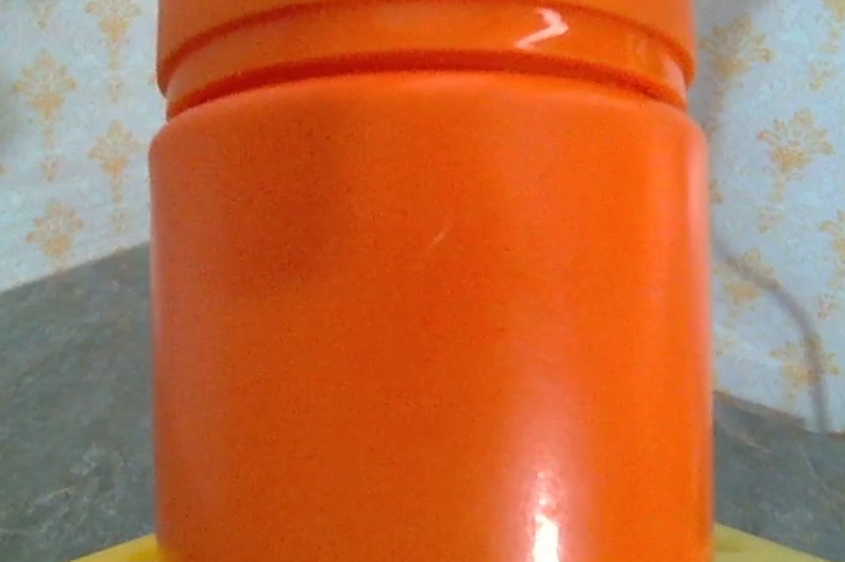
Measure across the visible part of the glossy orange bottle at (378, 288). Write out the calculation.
Actual span: about 4.7 cm
Edge pixels: (154, 293), (707, 283)
Apparent span = sqrt((707 - 154)^2 + (293 - 283)^2) = 553 px
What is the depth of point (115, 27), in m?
0.606
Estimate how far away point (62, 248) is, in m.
0.621
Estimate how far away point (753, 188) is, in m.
0.599
